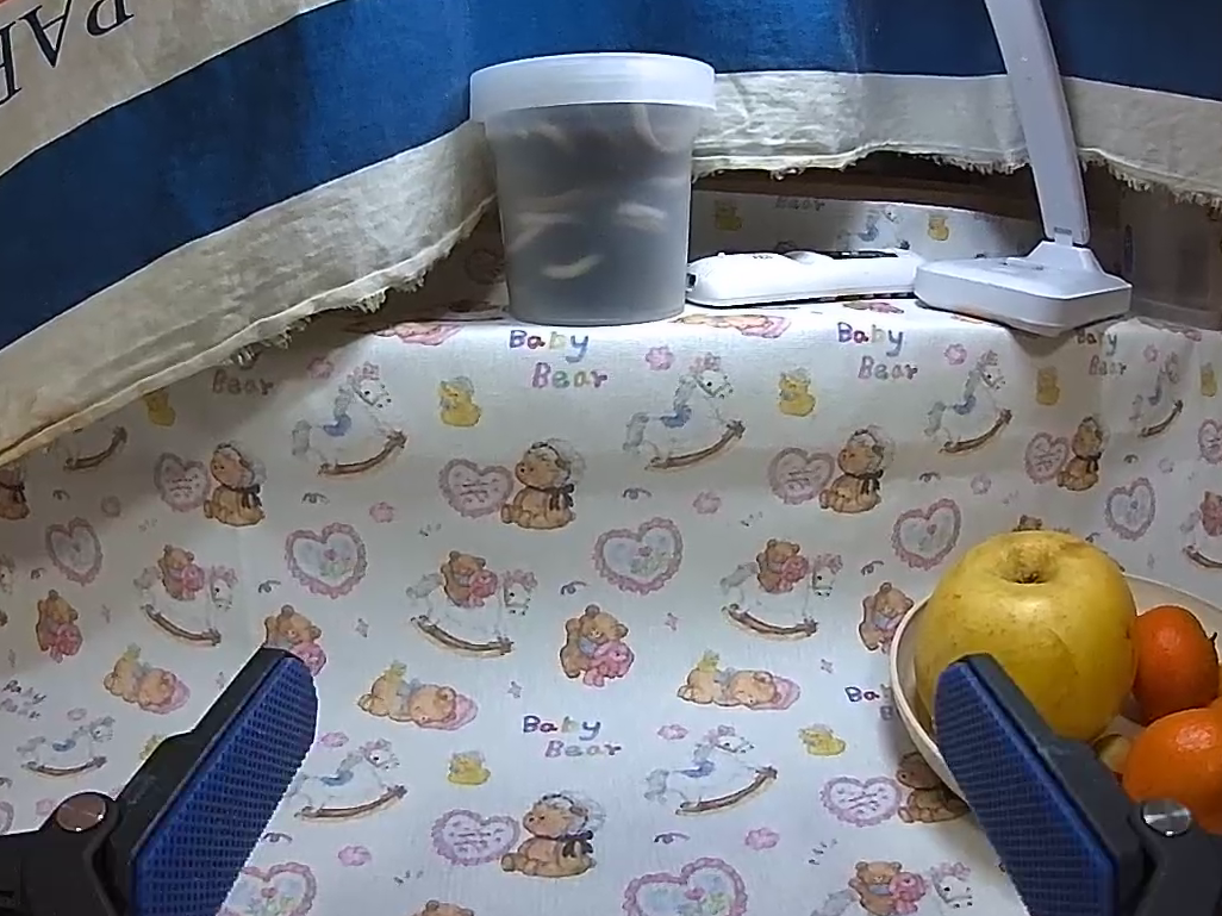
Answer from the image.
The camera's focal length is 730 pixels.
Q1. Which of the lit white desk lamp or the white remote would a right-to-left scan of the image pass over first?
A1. the lit white desk lamp

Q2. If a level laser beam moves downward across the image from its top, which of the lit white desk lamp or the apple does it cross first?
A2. the lit white desk lamp

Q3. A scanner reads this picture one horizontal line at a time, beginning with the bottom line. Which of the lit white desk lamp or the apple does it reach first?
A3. the apple

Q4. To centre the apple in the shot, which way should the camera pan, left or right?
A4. right

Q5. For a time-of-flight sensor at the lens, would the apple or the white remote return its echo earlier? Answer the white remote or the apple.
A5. the apple

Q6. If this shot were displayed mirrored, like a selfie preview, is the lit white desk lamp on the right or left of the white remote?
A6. left

